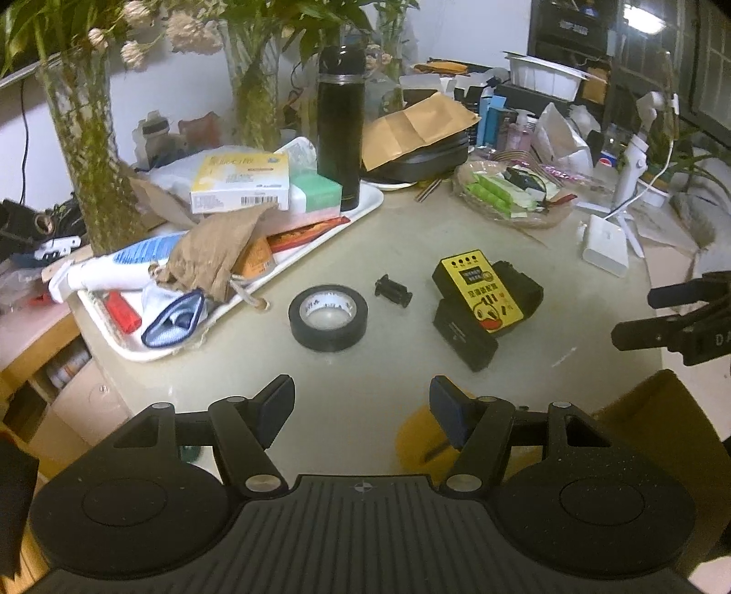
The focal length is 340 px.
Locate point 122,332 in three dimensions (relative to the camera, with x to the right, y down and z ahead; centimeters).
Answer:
(-24.0, 2.8, 27.8)

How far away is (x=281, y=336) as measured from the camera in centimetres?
30.7

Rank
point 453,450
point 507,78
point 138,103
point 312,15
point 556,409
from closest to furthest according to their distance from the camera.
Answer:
point 556,409 < point 453,450 < point 312,15 < point 138,103 < point 507,78

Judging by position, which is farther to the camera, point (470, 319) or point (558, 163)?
point (558, 163)

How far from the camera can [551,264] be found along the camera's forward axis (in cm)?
41.2

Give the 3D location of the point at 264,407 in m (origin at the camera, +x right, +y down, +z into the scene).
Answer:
(-0.034, 0.036, 0.113)

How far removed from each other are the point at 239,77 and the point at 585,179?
0.721 m

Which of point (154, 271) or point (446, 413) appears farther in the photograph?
point (154, 271)

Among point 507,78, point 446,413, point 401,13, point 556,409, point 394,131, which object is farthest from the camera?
point 507,78

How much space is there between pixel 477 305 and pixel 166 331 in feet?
0.893

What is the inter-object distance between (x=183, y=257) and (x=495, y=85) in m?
0.902

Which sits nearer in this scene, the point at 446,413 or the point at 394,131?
the point at 446,413

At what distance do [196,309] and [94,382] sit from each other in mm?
488

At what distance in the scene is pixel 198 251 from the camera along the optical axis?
28.5 centimetres

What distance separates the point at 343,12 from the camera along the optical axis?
460 millimetres

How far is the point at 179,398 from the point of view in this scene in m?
0.248

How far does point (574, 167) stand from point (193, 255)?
0.769m

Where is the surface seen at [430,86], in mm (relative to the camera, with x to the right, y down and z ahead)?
(154, -493, 643)

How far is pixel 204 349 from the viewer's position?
0.290 meters

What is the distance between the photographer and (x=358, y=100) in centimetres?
39.0

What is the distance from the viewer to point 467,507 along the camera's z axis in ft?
0.171

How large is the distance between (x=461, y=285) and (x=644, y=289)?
0.351 meters

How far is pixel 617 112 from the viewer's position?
926 millimetres
